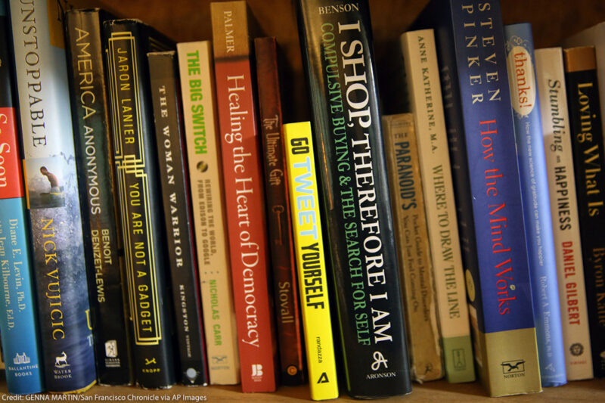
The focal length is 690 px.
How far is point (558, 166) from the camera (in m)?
0.416
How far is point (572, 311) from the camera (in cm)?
41.8
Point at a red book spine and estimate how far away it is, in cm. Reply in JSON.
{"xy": [278, 213], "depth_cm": 41.6}
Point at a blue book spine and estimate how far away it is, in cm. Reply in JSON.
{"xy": [535, 202], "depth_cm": 40.9}
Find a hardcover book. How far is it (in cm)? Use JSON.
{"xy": [97, 196], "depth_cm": 42.7}
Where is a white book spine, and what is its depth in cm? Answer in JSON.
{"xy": [440, 202], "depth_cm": 41.7}
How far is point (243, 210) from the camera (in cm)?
41.7
